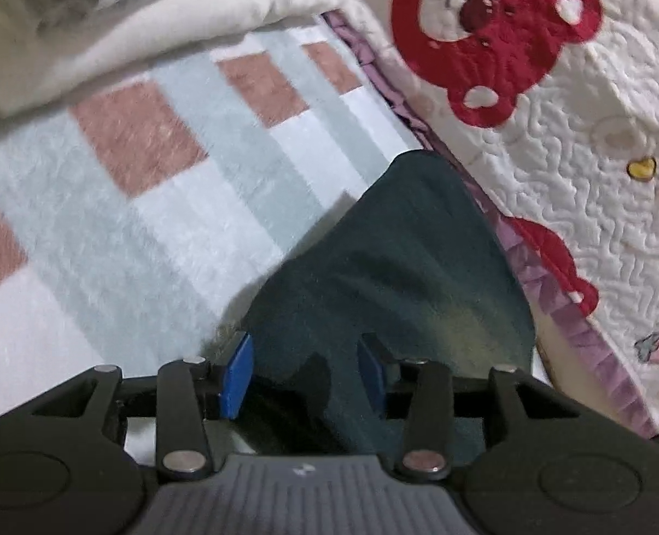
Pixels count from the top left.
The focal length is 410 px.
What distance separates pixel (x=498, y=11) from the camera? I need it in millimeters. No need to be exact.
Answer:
~370 mm
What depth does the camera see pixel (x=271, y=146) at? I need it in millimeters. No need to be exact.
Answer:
~278 mm
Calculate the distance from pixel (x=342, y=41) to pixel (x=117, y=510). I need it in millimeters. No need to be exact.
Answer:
~476 mm
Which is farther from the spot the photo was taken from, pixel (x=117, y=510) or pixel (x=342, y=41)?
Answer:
pixel (x=342, y=41)
